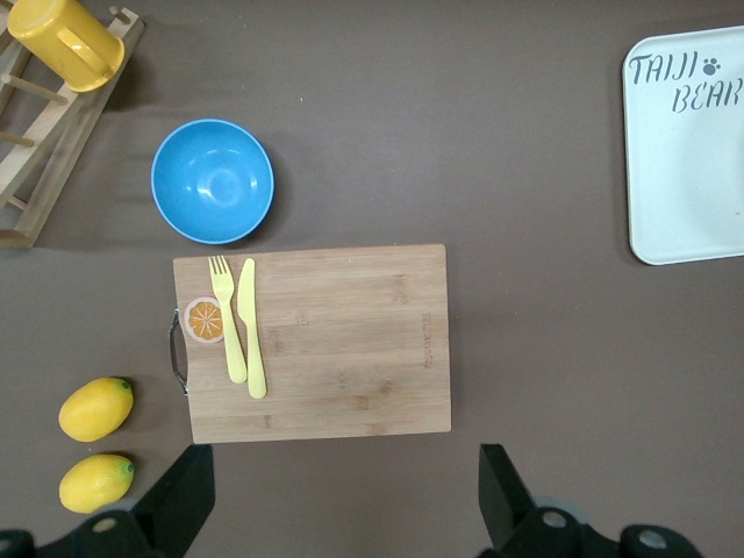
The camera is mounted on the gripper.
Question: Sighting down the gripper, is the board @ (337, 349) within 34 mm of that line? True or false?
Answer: False

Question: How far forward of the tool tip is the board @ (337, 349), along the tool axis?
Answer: It's 0.387 m.

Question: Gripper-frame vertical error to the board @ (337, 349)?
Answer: It's 0.052 m down in the gripper's frame.

